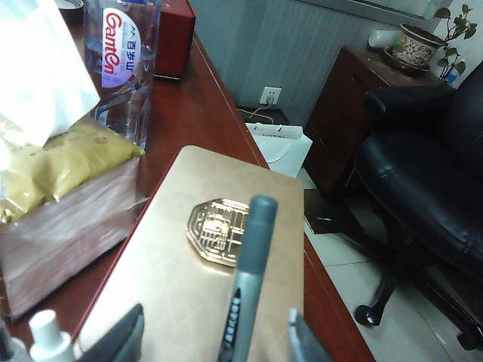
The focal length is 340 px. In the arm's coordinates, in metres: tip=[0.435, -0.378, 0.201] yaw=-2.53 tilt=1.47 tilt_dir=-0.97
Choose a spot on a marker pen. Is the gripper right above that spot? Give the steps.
Marker pen: pixel (252, 258)
Where the gripper would land: (211, 333)
Offset right in the picture ≈ 0.009 m
Offset up in the picture ≈ 0.011 m
Picture right, in the arm's axes = (cos(yaw), sin(yaw)) = (cos(-2.53), sin(-2.53)) = (-0.819, -0.574)
Picture up, in the arm's axes = (-sin(yaw), cos(yaw)) = (0.574, -0.819)
Move = offset right × picture right + offset up × picture up = 0.009 × (-0.819, -0.574) + 0.011 × (0.574, -0.819) = (-0.001, -0.014) m
Target = tip + move = (0.435, -0.378) + (-0.001, -0.014) = (0.434, -0.392) m
Length of the move = √((-0.001)² + (-0.014)²) = 0.014 m
Lined up (within 0.02 m)? 0.014 < 0.02, so yes
